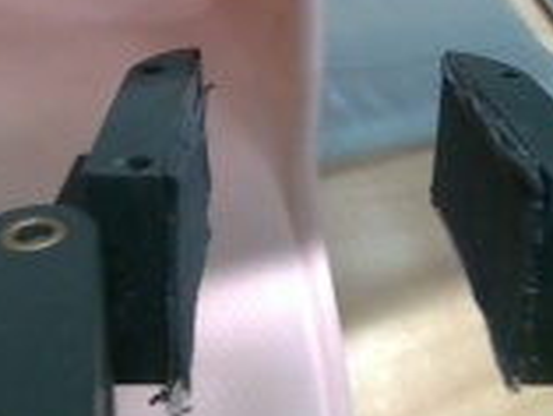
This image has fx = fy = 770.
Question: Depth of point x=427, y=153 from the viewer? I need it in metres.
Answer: ~0.233 m

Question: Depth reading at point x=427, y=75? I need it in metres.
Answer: ~0.248 m

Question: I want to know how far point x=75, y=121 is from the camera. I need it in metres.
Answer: ~0.161 m

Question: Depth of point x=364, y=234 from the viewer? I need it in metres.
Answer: ~0.208 m

